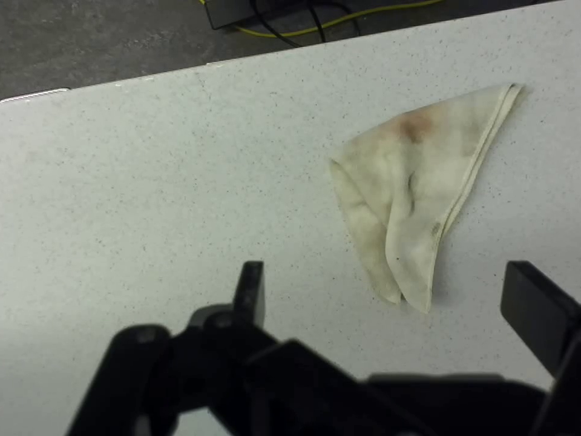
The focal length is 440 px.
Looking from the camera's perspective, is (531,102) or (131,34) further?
(131,34)

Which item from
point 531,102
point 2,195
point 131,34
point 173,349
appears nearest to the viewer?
point 173,349

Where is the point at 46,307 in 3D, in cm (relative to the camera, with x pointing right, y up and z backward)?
(-29.3, -10.8, -53.8)

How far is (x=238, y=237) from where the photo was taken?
50.4 cm

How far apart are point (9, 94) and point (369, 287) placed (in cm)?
132.2

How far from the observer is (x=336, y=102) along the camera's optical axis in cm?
46.2

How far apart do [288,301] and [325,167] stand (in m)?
0.164

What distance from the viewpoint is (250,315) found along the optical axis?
12.4 cm

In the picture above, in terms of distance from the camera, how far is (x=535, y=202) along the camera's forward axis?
476 millimetres

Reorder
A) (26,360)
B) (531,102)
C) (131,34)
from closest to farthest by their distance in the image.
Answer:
(531,102) < (26,360) < (131,34)

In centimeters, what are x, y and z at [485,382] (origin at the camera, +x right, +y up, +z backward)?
(4.2, -3.5, -9.5)

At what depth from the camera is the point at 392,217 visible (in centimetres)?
48.5

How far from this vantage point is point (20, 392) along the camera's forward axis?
570 millimetres

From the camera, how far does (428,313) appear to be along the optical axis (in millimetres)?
518

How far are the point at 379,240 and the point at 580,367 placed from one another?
0.407 m

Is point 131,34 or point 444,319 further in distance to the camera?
point 131,34

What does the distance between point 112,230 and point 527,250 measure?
468 mm

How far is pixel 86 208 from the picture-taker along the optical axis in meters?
0.504

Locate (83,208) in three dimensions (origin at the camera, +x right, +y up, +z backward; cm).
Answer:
(-23.3, 1.1, -50.4)

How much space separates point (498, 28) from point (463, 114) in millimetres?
88

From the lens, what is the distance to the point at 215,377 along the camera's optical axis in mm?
116

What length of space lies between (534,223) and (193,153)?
0.379m

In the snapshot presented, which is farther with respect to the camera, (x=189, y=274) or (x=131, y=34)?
(x=131, y=34)
